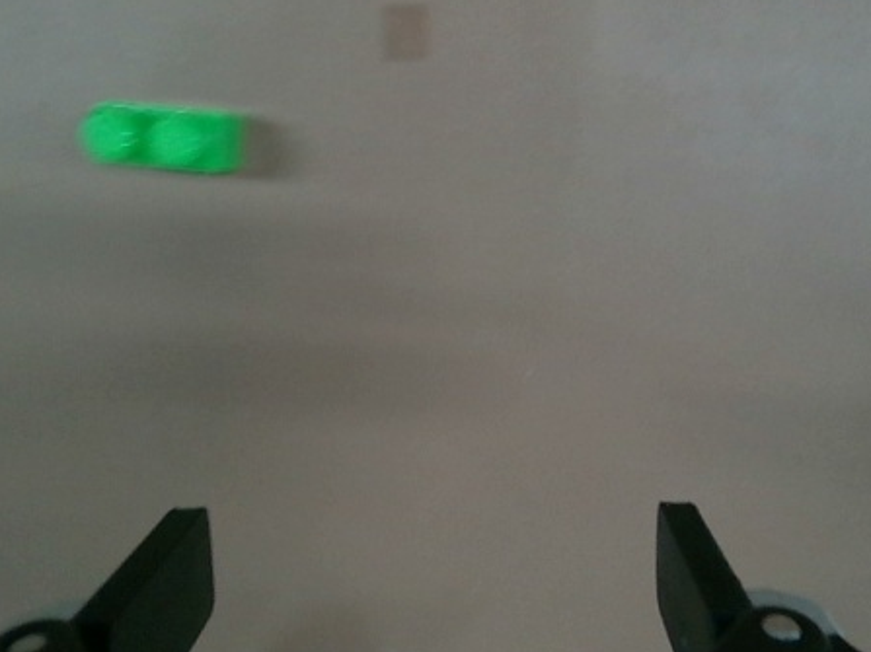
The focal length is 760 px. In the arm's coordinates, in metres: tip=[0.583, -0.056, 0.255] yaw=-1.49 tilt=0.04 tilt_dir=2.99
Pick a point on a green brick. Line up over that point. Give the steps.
Green brick: at (121, 133)
Going straight down, the gripper lands at: (471, 287)
Offset right in the picture ≈ -0.165 m
Offset up in the picture ≈ 0.089 m
Picture right, in the arm's axes = (cos(yaw), sin(yaw)) = (cos(-1.49), sin(-1.49)) = (0.081, -0.997)
Picture up, in the arm's axes = (-sin(yaw), cos(yaw)) = (0.997, 0.081)
Move = offset right × picture right + offset up × picture up = -0.165 × (0.081, -0.997) + 0.089 × (0.997, 0.081) = (0.075, 0.172) m
Target = tip + move = (0.583, -0.056) + (0.075, 0.172) = (0.658, 0.116) m
Length of the move = √(0.075² + 0.172²) = 0.188 m
Lined up before moving (within 0.02 m)? 0.188 ≥ 0.02, so no
